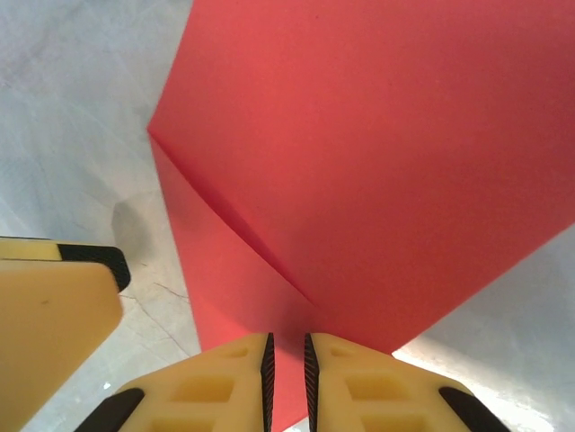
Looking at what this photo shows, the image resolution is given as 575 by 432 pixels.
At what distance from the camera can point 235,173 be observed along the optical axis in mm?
111

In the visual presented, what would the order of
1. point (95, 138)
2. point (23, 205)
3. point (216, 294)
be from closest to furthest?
point (216, 294) → point (95, 138) → point (23, 205)

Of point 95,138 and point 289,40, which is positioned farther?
point 95,138

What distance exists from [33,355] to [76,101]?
4.54 inches

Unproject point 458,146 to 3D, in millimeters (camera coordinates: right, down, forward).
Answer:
(41, -17, 83)

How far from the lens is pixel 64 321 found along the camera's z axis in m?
0.071

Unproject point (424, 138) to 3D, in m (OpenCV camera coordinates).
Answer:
(0.034, -0.019, 0.086)

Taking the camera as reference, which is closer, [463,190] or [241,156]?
[463,190]

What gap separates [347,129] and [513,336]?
6.9cm

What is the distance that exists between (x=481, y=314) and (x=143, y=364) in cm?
13.7

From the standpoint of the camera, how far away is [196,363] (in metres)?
0.073

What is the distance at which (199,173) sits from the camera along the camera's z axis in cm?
11.9

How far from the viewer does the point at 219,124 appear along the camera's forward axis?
0.114 meters

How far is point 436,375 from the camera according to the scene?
6.7 cm

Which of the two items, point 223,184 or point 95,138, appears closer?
point 223,184

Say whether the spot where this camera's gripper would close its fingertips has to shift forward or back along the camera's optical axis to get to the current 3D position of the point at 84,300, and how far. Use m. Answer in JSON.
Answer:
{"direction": "back", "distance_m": 0.017}

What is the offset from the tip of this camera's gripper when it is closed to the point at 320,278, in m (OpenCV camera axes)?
(0.009, -0.017, 0.011)

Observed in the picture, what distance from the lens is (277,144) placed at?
10.4cm

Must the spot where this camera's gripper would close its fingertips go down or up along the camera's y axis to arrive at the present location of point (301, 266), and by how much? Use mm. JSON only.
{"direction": "up", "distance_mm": 20}

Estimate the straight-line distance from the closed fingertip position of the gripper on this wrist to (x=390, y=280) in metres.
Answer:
0.033

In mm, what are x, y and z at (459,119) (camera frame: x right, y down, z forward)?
(41, -23, 82)

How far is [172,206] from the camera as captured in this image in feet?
0.428

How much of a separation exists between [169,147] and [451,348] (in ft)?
0.365

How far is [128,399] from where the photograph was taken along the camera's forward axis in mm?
60

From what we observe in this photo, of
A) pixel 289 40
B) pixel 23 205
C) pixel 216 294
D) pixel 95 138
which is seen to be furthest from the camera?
pixel 23 205

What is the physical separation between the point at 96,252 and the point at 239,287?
0.056m

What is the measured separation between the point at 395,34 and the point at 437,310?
0.236 ft
